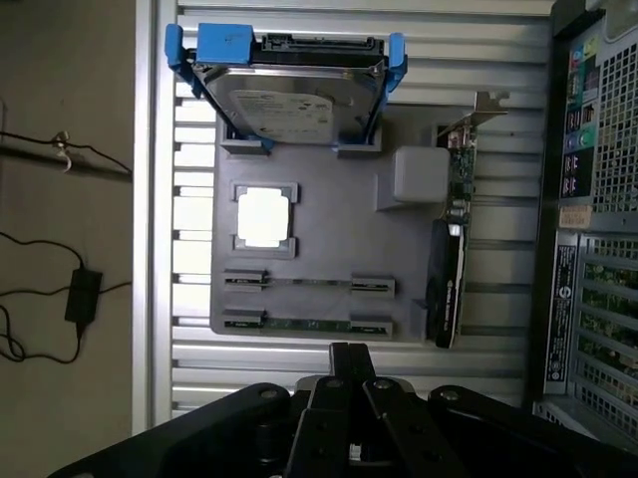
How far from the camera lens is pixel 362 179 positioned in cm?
34.1

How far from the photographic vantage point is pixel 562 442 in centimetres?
8.3

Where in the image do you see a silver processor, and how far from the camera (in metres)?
[265,216], 0.330 metres

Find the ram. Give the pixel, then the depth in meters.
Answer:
[309, 324], 0.348 meters

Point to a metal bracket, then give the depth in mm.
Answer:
(487, 108), 220 mm

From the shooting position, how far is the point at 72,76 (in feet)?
4.096

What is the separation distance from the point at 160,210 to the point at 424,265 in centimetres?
24.0

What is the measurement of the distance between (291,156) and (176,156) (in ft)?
0.345

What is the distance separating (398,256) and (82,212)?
4.012 ft

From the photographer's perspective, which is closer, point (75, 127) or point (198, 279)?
point (198, 279)

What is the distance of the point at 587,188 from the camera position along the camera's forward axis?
0.292 m

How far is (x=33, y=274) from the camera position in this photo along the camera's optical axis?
126.1 cm

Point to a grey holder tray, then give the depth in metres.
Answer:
[330,239], 0.343 metres

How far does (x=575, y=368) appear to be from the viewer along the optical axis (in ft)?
1.075

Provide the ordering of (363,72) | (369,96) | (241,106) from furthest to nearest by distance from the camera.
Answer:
1. (241,106)
2. (369,96)
3. (363,72)

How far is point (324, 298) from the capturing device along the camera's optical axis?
34.6 cm

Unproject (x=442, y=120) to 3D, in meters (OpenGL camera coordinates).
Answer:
(0.108, 0.107, -0.340)

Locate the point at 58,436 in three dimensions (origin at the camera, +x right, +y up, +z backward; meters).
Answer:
(-0.871, -0.648, -1.300)

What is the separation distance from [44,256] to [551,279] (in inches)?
56.06

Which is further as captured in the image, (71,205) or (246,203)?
(71,205)

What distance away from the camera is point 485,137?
0.347 metres

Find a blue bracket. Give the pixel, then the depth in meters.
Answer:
(225, 44), 0.187 meters
